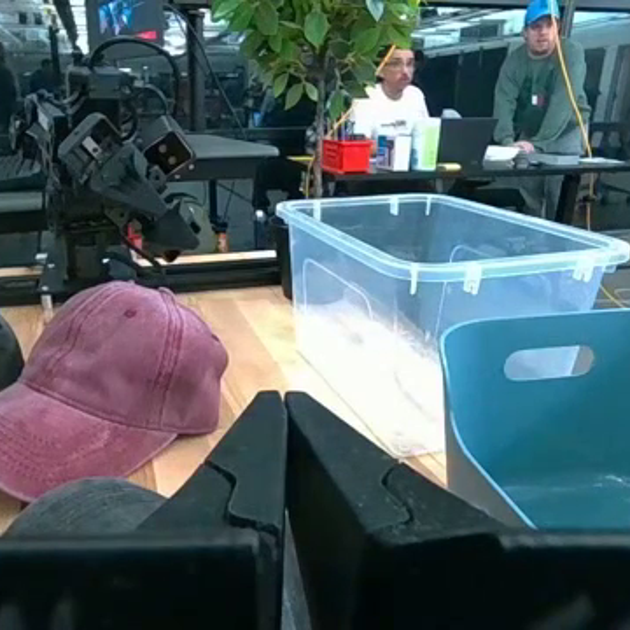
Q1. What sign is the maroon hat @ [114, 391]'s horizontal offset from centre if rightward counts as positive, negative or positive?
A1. Negative.

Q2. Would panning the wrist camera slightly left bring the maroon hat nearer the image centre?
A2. Yes.

